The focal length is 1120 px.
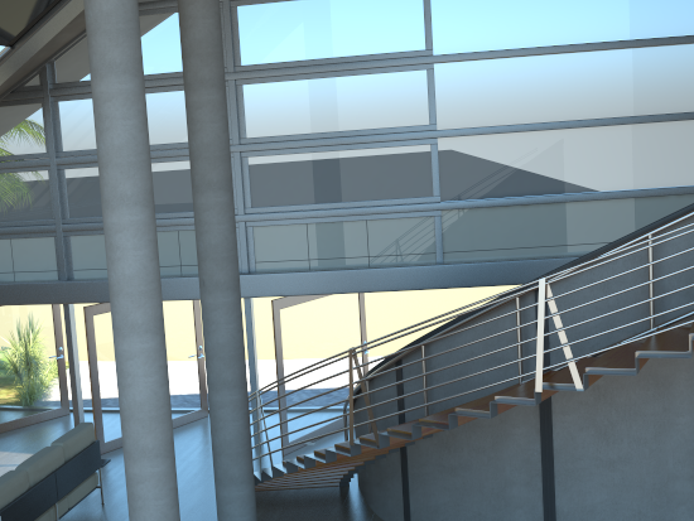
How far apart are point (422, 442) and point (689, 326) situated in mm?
2826

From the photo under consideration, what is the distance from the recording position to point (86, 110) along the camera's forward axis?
14.5m

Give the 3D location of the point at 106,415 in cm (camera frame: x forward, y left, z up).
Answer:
(1452, 317, -205)

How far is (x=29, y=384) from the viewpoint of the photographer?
53.5 feet

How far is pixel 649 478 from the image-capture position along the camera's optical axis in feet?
29.6

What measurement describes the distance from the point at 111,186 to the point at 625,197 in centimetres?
782

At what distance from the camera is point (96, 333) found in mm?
14362

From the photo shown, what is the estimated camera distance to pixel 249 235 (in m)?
14.2

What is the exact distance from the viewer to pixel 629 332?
29.4 feet

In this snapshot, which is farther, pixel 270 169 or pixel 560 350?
pixel 270 169

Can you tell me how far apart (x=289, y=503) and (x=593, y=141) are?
5711 mm

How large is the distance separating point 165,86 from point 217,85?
4310mm

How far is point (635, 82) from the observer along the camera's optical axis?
45.1 ft

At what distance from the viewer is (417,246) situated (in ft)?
46.0

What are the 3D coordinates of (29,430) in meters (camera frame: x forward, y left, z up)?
(15.94, 4.62, -2.48)

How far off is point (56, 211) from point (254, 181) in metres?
2.76

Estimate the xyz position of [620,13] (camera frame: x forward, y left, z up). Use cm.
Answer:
(1368, -322, 293)

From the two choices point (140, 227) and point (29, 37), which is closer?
point (140, 227)

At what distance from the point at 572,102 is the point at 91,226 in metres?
6.28

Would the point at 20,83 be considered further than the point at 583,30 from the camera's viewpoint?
Yes

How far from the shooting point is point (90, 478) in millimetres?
12122

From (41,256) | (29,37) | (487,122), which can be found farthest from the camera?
(41,256)

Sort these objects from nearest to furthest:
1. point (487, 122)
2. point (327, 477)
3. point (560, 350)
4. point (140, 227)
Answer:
point (140, 227) < point (560, 350) < point (327, 477) < point (487, 122)
